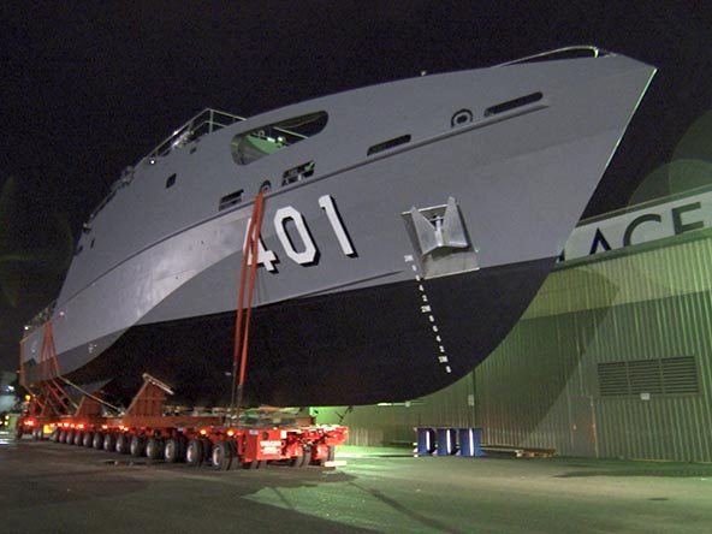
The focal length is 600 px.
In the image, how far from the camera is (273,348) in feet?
28.5

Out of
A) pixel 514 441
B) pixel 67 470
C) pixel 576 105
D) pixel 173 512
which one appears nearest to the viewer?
pixel 173 512

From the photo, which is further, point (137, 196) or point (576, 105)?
point (137, 196)

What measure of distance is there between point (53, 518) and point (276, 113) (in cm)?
574

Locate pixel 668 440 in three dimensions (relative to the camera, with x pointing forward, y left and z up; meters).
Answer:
(11.72, -6.07, -3.38)

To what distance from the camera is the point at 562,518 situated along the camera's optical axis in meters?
5.38

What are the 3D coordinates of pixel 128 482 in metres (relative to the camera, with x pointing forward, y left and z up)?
(7.79, 2.95, -2.79)

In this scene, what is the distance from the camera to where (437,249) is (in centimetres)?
719

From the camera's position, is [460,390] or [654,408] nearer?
[654,408]

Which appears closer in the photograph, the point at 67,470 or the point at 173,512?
the point at 173,512

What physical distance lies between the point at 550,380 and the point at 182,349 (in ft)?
27.6

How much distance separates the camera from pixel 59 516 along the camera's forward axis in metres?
5.32

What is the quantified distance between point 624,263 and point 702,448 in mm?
3882

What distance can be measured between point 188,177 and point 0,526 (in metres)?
6.09

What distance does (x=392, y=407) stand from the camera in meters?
17.7

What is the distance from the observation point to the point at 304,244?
26.2 ft

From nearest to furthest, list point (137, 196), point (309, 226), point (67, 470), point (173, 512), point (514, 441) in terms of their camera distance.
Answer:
point (173, 512) < point (309, 226) < point (67, 470) < point (137, 196) < point (514, 441)

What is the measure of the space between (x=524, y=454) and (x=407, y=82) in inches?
365

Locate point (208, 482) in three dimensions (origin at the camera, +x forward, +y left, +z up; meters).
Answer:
(7.77, 1.90, -2.78)

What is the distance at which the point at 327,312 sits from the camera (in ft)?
26.0

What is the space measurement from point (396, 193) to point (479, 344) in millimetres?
2085

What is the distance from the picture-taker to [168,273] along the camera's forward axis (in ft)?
31.4

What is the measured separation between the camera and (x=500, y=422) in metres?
14.7
